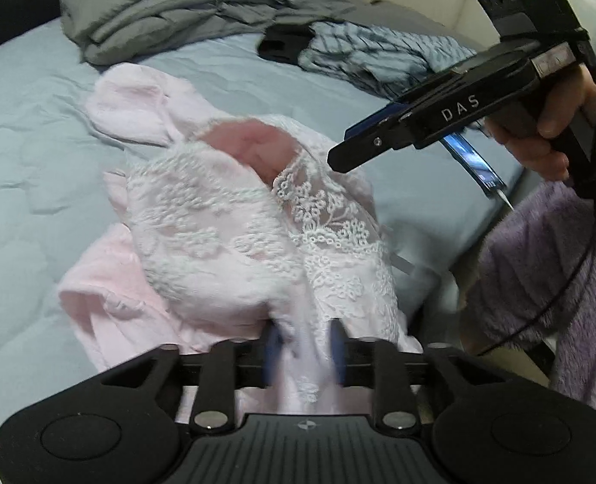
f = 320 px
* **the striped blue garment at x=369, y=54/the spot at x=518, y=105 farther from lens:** The striped blue garment at x=369, y=54.
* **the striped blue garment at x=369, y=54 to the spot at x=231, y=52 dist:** 0.299 meters.
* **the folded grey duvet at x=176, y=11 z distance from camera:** 0.557 meters.
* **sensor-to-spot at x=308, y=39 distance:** 0.699 meters.
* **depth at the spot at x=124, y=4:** 0.500 meters.
